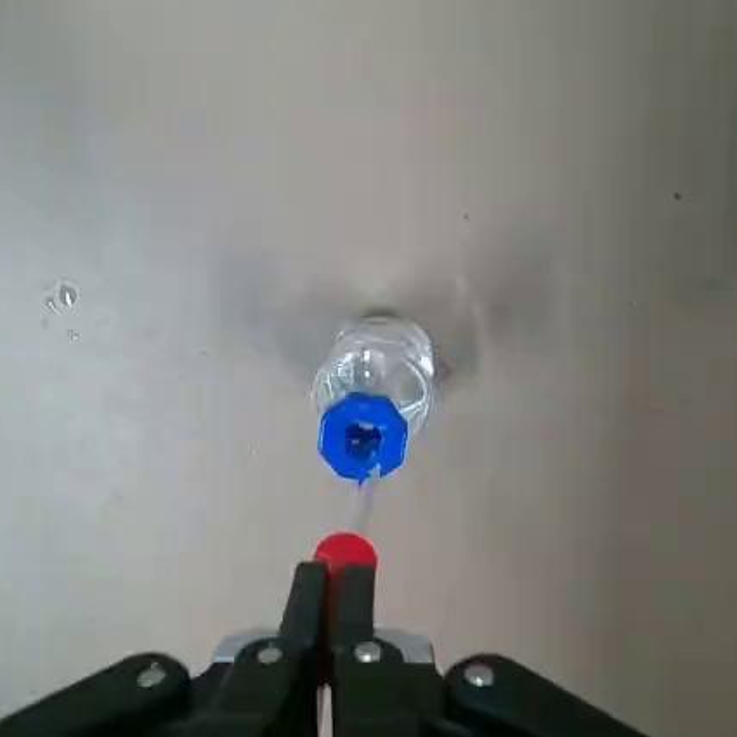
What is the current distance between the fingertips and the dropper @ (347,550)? about 1.1 cm
